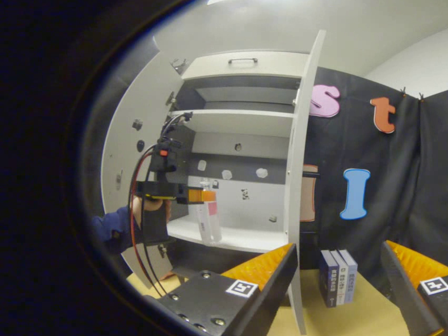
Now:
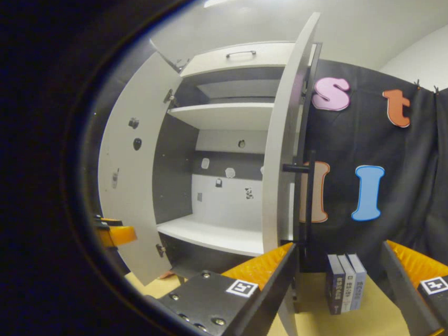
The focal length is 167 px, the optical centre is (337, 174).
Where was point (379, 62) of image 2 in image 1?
[365, 69]
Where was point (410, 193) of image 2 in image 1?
[394, 194]
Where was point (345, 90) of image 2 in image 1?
[336, 97]
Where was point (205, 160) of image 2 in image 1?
[202, 162]
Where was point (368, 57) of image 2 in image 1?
[357, 62]
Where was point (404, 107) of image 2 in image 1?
[390, 114]
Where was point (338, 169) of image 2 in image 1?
[328, 172]
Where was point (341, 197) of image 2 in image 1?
[330, 198]
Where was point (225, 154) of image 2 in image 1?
[221, 156]
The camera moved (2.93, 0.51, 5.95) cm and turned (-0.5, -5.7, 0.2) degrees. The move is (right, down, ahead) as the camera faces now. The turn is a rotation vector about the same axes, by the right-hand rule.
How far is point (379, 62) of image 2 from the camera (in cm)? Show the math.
Match in image 1: (365, 69)
Lens distortion: too large to triangulate
Estimated depth: about 151.9 cm
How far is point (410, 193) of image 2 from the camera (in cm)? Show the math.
Match in image 1: (394, 194)
Lens distortion: too large to triangulate
Estimated depth: about 75.0 cm
